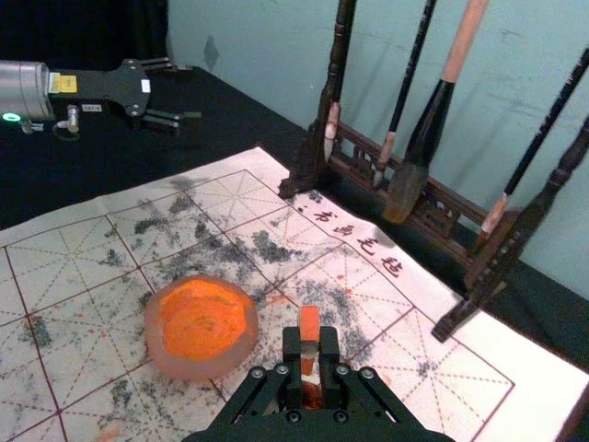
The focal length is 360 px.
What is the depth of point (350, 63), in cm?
52.2
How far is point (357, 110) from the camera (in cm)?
54.0
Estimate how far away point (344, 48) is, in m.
0.357
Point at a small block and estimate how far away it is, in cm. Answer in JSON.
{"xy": [309, 312], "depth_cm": 15.7}
